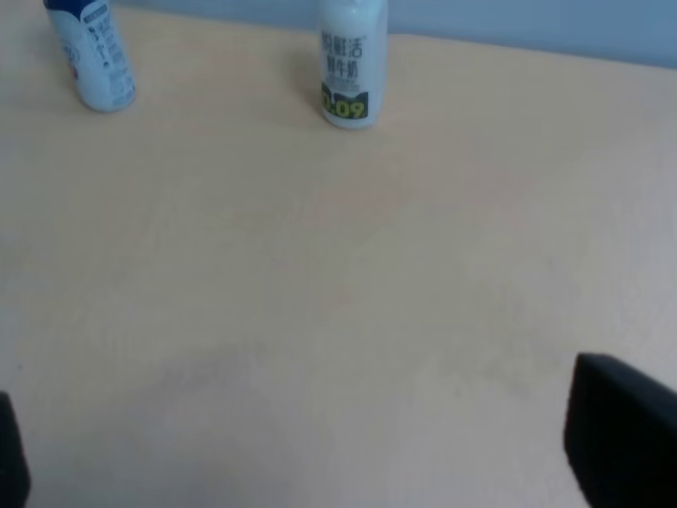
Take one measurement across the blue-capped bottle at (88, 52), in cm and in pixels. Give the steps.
Real span ≈ 4.6 cm
Opposite edges: (69, 60), (121, 39)
Apparent span = √((121 - 69)² + (60 - 39)²) = 56 px
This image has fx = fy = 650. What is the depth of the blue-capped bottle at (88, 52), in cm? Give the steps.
Distance from the camera = focal length · real span / apparent span = 650 · 4.6 / 56 = 53.4 cm
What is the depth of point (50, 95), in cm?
60.4
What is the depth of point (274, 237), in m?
0.503
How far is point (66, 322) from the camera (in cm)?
45.8
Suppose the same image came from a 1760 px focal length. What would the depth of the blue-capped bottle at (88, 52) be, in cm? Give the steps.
Distance from the camera = focal length · real span / apparent span = 1760 · 4.6 / 56 = 144.6 cm
